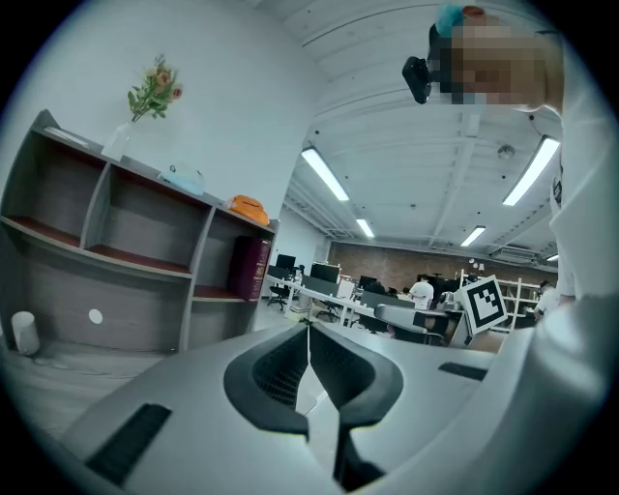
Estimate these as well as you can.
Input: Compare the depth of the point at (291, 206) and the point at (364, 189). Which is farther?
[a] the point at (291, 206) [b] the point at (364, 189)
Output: a
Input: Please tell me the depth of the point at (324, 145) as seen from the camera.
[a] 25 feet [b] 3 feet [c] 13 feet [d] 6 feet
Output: d
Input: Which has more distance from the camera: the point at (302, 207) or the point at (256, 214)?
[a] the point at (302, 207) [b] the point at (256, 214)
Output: a
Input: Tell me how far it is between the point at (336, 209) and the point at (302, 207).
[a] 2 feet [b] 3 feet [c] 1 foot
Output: b
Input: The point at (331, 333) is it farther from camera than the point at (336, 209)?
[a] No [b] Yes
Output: a
